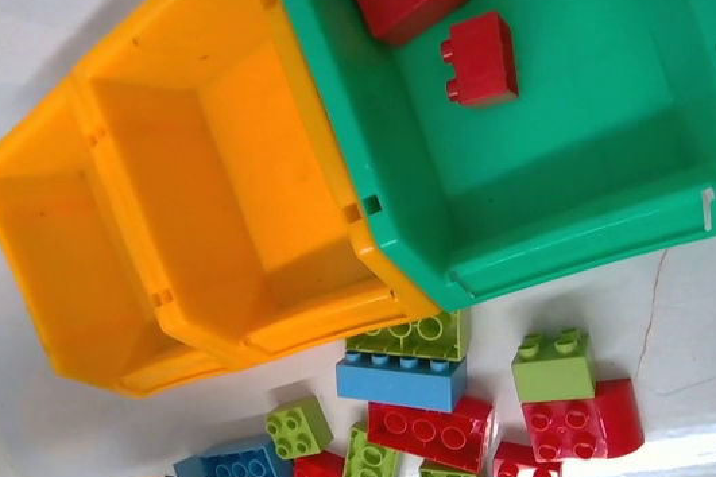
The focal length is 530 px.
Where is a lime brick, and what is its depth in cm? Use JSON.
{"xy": [552, 368], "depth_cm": 23.5}
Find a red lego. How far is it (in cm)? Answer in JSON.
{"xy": [480, 51], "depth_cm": 21.8}
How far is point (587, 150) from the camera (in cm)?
22.9
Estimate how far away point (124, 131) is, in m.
0.270
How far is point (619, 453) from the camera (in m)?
0.244
